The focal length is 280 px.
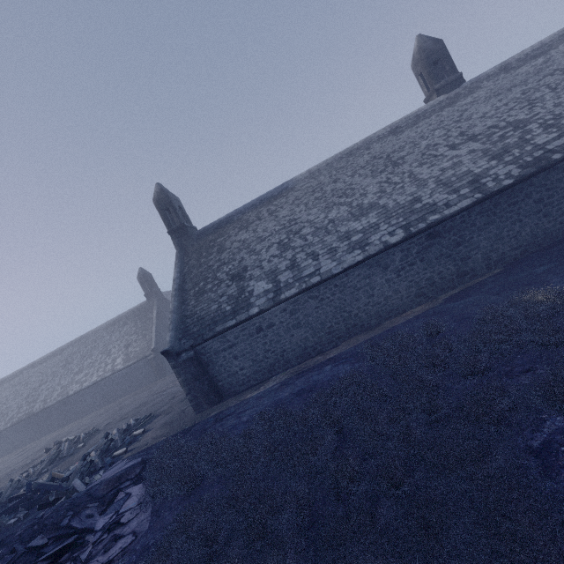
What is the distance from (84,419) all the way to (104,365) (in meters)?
5.61

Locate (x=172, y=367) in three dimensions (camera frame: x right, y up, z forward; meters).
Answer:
(-4.94, -3.83, 12.70)

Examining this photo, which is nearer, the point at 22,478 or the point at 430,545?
the point at 430,545

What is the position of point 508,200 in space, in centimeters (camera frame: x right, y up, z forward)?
(909, 328, 1134)

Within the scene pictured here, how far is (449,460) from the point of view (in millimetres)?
3918

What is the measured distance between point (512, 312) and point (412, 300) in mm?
5052

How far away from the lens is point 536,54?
16312mm

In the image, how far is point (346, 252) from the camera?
1241cm

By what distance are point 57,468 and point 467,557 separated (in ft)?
68.3

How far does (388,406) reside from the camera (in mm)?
5836

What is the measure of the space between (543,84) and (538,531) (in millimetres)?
20159

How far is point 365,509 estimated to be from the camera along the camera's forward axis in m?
3.98

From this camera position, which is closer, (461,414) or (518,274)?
(461,414)

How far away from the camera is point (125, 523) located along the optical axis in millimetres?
7090

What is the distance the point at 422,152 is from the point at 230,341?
13588 millimetres

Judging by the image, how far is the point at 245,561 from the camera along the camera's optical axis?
4035mm

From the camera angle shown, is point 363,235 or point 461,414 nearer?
point 461,414

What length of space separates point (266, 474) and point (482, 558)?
167 inches

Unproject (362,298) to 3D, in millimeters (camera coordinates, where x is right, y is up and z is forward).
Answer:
(3458, -699, 12094)

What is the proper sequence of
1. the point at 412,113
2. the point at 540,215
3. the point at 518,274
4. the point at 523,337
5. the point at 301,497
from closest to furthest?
the point at 301,497 < the point at 523,337 < the point at 518,274 < the point at 540,215 < the point at 412,113

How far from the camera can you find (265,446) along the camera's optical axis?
21.7ft

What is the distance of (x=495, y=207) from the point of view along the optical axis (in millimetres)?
11391

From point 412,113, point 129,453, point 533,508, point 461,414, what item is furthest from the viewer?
point 412,113
